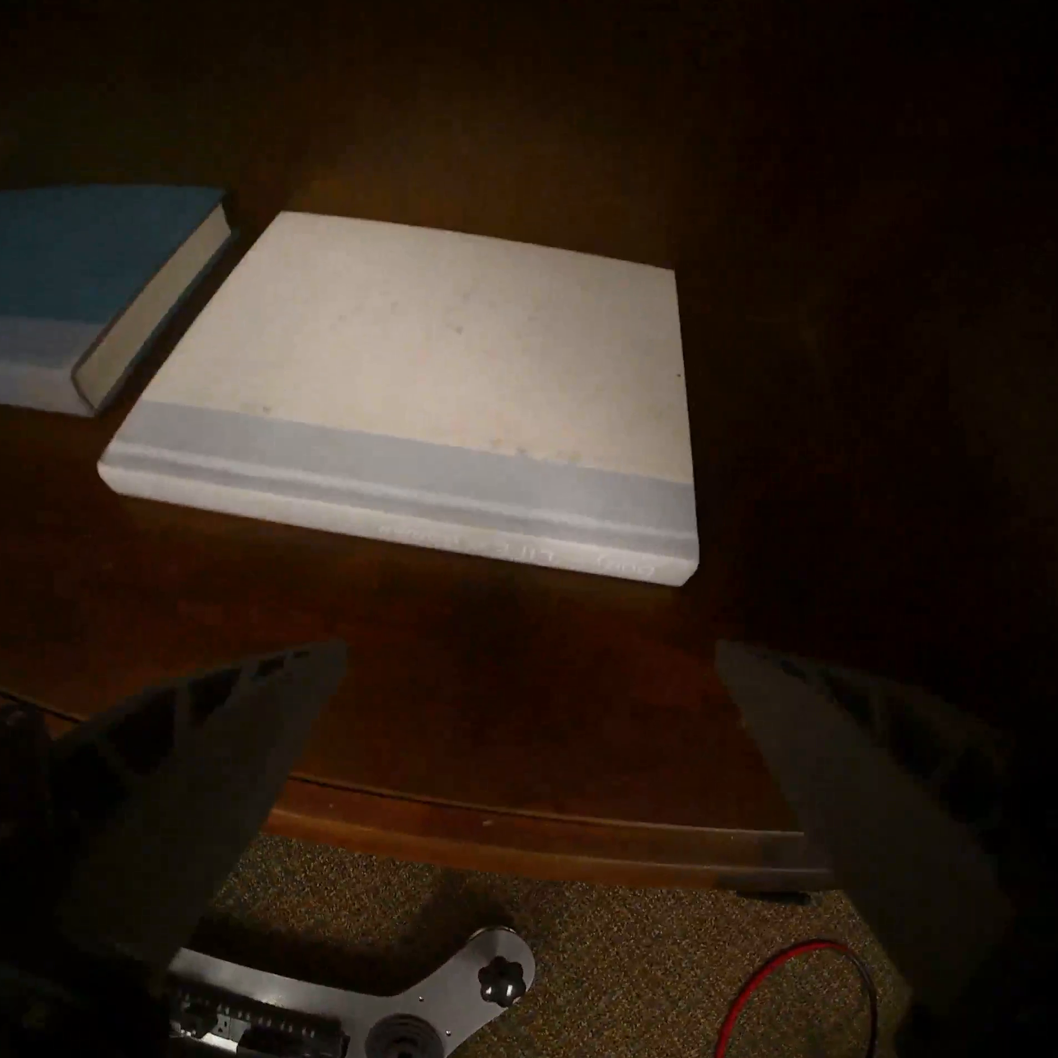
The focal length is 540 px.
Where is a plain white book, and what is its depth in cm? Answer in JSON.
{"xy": [381, 380], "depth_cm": 23.2}
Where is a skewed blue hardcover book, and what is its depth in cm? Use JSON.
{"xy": [31, 300], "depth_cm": 22.3}
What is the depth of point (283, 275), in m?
0.265
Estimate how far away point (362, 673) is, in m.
0.184
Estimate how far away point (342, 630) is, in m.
0.192
